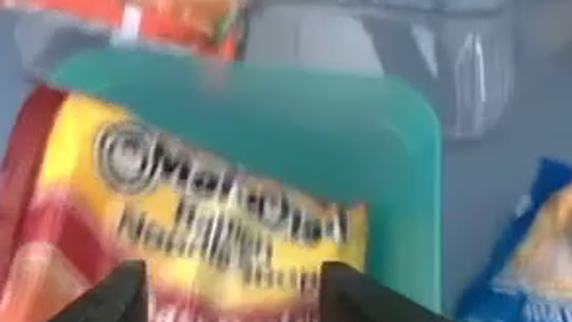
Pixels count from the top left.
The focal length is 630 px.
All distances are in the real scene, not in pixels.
The Euclidean distance from the point at (x=40, y=192) to the point at (x=313, y=229) measures three inches.
From where the picture was taken, the point at (x=291, y=118) is about nine inches away.
The image puts the point at (x=362, y=2) at a depth of twelve inches.
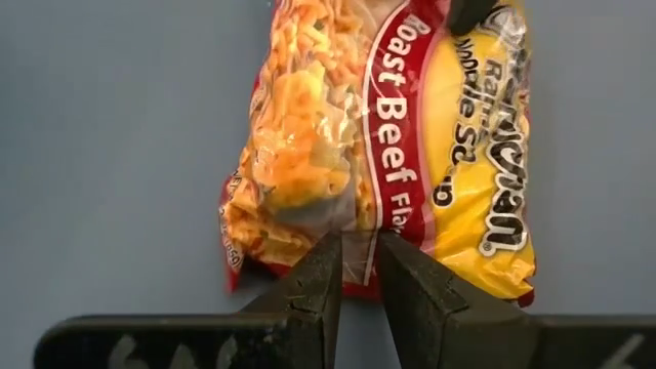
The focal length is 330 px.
The Euclidean distance from the point at (x=58, y=58) to the point at (x=432, y=222) measures six inches.
From where the picture was taken, the point at (x=133, y=240) is about four inches away.
The image puts the point at (x=588, y=279) at a depth of five inches.
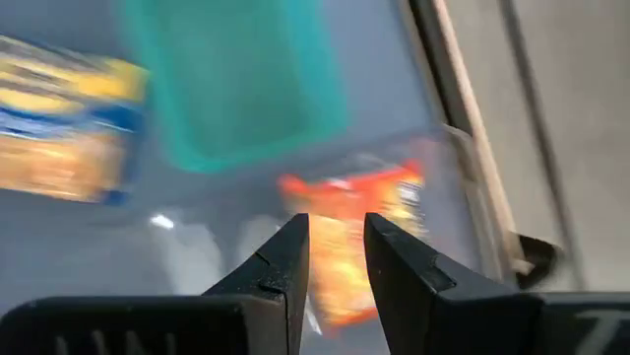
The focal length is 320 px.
The Euclidean distance from the point at (x=36, y=30) to the point at (x=332, y=194) measures ten inches.
From where the picture was taken, the point at (x=332, y=194) is about ten inches away.
The image puts the point at (x=604, y=34) at a depth of sixty inches.
